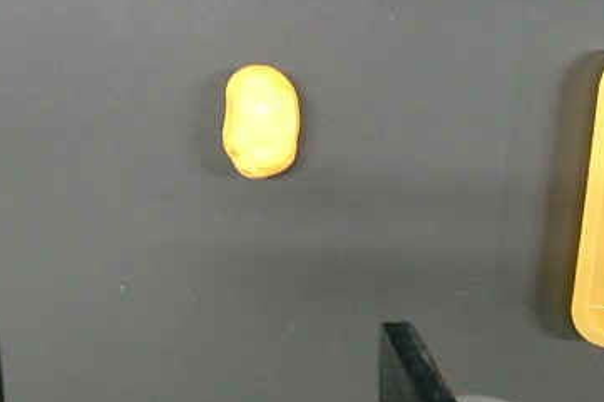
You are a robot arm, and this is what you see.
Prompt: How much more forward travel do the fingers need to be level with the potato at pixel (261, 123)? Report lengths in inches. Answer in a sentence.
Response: The forward distance from the fingertips along the gripper's pointing direction to the potato at pixel (261, 123) is 14.3 in.

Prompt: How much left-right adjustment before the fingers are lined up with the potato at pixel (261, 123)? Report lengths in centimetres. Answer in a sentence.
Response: Measured left/right from the fingertips, the potato at pixel (261, 123) sits 3.3 cm right.

